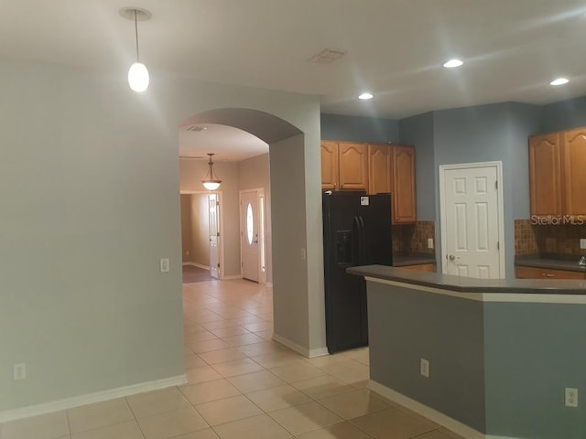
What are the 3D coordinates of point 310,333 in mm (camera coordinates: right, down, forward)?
(187, 1196, 4672)

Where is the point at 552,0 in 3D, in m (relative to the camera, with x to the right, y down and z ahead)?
(1.57, -1.32, 2.69)

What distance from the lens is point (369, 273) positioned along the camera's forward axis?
11.7 feet

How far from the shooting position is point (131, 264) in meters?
3.79

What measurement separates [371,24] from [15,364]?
3578 millimetres

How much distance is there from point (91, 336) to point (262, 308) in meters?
3.70

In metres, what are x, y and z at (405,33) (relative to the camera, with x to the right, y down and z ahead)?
(0.79, -1.31, 3.12)

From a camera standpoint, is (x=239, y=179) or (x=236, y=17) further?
(x=239, y=179)

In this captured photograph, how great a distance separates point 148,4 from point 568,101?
4.83m

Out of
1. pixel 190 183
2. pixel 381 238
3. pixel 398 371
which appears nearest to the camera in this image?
pixel 398 371

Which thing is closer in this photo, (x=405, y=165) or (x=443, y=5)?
(x=443, y=5)

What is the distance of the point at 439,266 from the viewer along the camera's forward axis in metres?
5.62

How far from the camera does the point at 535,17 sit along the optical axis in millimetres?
2932

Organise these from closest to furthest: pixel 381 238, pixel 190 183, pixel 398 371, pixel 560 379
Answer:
pixel 560 379 < pixel 398 371 < pixel 381 238 < pixel 190 183

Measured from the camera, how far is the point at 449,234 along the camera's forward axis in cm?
558

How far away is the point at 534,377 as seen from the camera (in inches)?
107

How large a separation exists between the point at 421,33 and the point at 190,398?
3.33 metres

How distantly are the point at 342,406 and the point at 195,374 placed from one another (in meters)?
1.51

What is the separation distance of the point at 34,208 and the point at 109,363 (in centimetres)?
139

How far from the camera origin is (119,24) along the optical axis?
111 inches

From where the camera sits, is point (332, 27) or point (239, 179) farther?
point (239, 179)

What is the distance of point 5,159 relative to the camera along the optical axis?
3.37 m

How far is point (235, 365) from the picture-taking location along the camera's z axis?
14.6 ft
